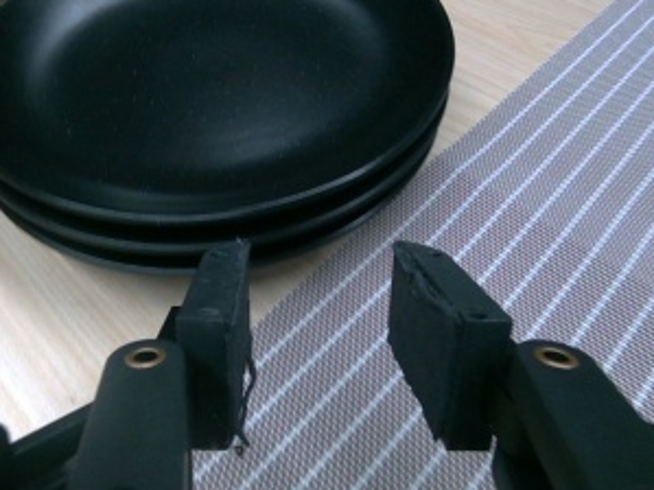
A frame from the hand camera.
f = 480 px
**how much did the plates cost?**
i can't tell the price of the plates from a photo.

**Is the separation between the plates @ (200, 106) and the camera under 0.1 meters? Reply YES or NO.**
NO

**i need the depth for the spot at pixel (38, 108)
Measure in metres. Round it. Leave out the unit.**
0.20

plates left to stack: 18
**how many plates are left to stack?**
there are 18 plates left to stack.

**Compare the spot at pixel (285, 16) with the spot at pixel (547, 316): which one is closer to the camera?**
spot at pixel (547, 316)

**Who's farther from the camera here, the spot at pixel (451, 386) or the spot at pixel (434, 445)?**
spot at pixel (434, 445)

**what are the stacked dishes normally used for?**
serving food

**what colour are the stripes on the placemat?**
white

